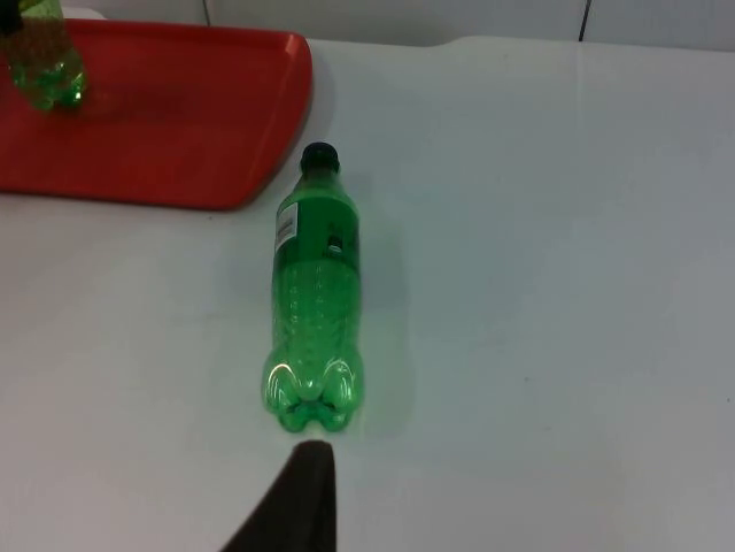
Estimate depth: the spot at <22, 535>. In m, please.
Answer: Estimated at 0.401 meters.
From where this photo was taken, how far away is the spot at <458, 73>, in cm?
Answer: It's about 68.9 centimeters away.
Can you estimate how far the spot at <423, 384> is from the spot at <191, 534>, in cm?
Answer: Looks like 16.8 centimeters.
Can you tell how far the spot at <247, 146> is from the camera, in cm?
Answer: About 61.5 centimeters from the camera.
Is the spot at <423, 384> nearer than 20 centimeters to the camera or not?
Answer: No.
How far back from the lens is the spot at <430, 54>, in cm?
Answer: 71.1 centimeters, roughly.
